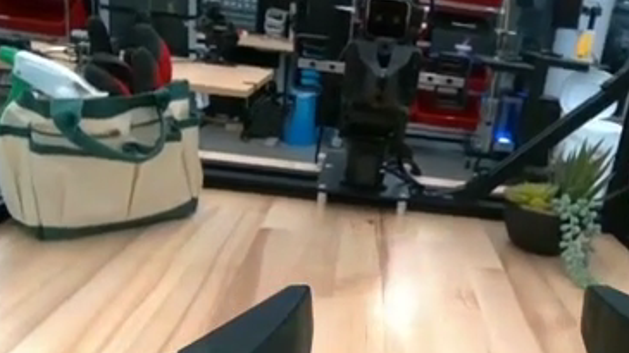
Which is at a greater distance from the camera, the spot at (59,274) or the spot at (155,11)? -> the spot at (155,11)
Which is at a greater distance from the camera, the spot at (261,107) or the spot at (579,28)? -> the spot at (579,28)
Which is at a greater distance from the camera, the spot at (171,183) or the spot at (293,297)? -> the spot at (171,183)
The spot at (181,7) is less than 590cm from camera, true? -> yes
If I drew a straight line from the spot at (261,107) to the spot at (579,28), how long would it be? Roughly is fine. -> They're about 275cm apart.
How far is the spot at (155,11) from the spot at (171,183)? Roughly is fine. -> That's roughly 278cm.
